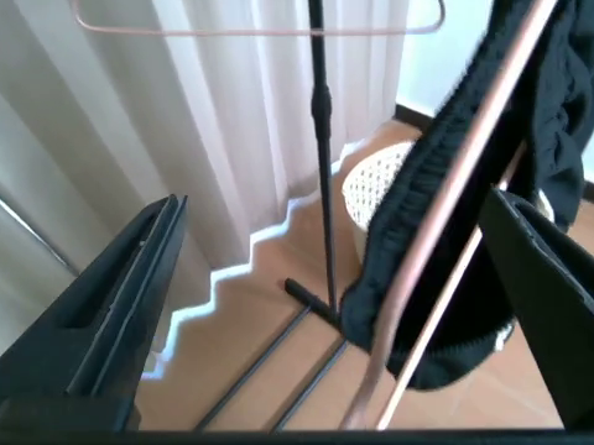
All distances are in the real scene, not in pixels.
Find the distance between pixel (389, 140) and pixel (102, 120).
Approx. 111 cm.
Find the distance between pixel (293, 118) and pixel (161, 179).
Approx. 44 cm.
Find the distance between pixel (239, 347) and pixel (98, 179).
Approx. 70 cm.
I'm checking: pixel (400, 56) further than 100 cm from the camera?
Yes.
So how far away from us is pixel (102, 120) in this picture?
Approx. 79 cm.
